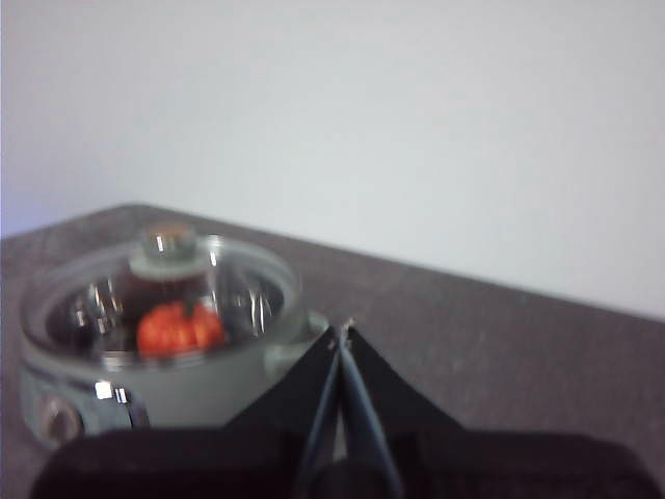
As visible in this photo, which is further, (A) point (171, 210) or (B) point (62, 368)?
(A) point (171, 210)

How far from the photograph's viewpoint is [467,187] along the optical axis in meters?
0.789

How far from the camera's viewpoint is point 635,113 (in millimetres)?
654

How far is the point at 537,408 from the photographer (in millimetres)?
518

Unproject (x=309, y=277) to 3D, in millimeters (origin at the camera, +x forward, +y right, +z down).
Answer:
(788, -53, 49)

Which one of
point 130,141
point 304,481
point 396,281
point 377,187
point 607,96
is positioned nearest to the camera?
point 304,481

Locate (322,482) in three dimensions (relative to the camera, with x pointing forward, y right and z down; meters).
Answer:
(0.102, -0.004, 0.051)

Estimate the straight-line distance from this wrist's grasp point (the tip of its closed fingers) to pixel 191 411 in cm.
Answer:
26.5

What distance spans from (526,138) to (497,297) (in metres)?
0.253

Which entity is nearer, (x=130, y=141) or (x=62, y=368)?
(x=62, y=368)

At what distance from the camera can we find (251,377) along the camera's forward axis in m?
0.378

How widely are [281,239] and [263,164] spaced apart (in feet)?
0.502

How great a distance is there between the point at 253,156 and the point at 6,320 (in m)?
0.497

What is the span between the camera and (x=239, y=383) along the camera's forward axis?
1.216 ft

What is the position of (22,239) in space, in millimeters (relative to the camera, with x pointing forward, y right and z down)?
(869, -588, -15)

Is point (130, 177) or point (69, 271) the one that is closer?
point (69, 271)

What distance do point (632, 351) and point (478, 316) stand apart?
201 mm

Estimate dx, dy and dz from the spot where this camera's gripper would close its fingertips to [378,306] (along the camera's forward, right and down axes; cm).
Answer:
(57.7, 5.8, 6.3)

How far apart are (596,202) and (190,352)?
638mm

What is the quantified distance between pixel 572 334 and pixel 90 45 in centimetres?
105.9

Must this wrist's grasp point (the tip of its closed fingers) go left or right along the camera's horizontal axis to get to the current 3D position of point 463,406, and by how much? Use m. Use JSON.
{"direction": "right", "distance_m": 0.135}

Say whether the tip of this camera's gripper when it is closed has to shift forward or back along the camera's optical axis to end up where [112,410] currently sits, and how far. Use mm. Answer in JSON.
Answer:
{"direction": "forward", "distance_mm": 201}

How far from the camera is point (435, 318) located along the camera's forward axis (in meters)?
0.686

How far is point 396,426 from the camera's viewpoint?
0.258 feet

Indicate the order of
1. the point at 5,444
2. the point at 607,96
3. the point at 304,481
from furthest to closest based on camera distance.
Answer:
the point at 607,96 > the point at 5,444 > the point at 304,481

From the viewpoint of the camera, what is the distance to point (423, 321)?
0.678m

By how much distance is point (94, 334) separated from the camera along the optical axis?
482 millimetres
